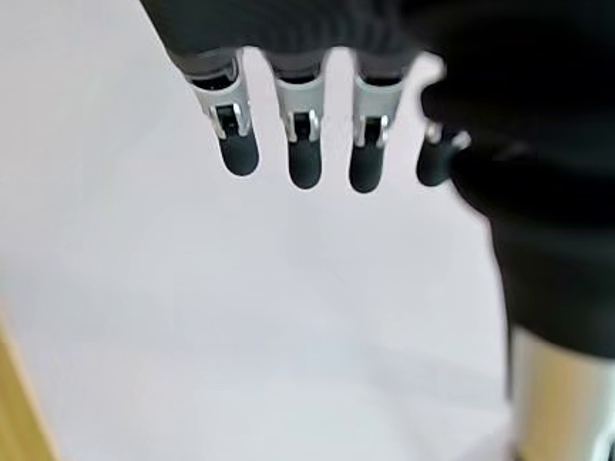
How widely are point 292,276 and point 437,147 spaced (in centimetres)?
22.6

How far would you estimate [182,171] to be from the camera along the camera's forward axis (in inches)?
13.89

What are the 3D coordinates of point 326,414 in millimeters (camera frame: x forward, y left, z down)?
(368, -16, 157)

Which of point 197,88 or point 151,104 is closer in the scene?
point 197,88

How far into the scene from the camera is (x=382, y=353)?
40.5 cm

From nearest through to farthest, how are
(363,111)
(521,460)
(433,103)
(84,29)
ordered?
(433,103) < (521,460) < (363,111) < (84,29)

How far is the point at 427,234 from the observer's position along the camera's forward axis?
1.483 feet

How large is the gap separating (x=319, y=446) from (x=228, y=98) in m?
0.310

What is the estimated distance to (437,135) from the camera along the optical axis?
0.163m

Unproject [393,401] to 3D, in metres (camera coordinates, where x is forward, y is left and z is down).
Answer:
(0.401, -0.081, 0.162)

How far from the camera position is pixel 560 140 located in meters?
0.064

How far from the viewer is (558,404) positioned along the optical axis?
102 mm

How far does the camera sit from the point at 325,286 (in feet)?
1.276

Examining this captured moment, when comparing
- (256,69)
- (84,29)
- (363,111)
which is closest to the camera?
(363,111)

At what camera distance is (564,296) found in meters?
0.083

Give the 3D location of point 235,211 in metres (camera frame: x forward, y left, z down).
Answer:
(0.365, 0.056, -0.015)

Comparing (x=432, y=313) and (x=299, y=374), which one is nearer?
(x=299, y=374)

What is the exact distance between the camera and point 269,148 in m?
0.387

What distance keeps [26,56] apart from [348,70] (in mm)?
253

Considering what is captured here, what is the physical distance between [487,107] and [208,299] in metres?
0.307

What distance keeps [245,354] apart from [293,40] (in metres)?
0.299

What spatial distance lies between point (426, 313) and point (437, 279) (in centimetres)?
4.0

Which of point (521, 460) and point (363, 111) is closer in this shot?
point (521, 460)
